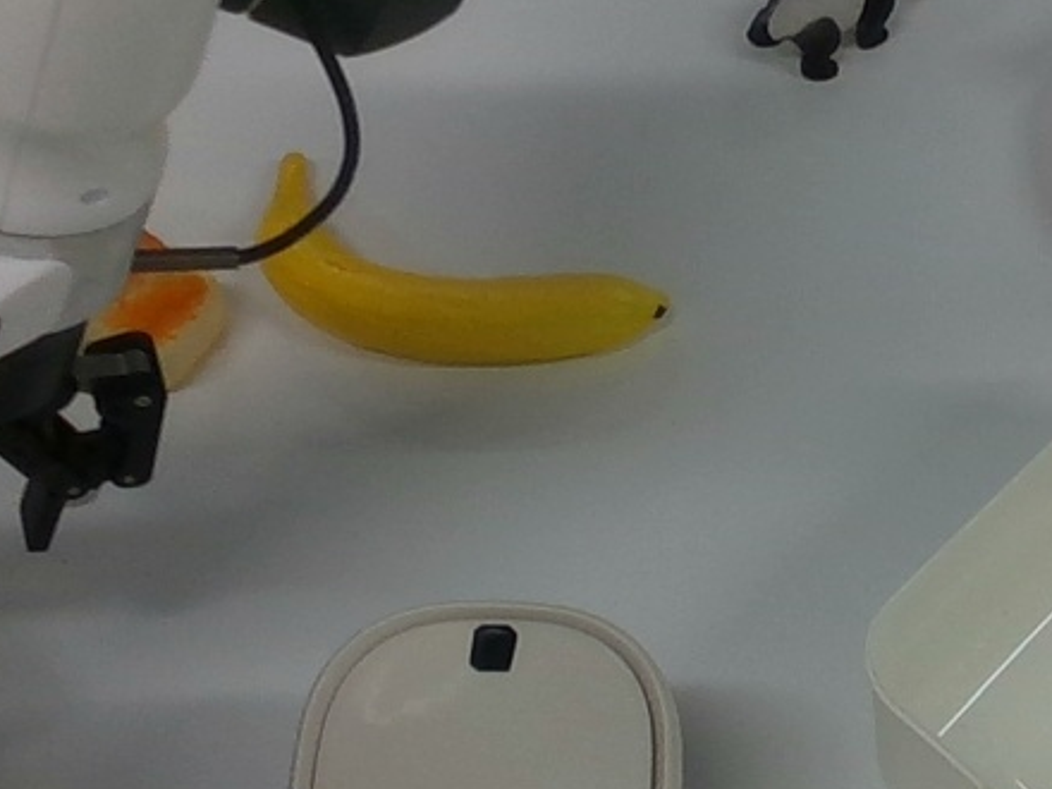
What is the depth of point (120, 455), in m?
0.761
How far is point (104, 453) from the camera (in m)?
0.770
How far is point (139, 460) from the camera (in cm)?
76.7
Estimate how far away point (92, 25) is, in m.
0.543
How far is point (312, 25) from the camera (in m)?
0.662
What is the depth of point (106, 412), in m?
0.739
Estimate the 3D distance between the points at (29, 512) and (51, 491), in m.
0.027
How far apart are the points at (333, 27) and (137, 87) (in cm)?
10.3
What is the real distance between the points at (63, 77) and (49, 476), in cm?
24.0
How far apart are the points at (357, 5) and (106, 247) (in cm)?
10.6
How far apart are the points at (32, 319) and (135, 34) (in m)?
0.112
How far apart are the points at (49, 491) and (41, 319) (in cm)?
15.8
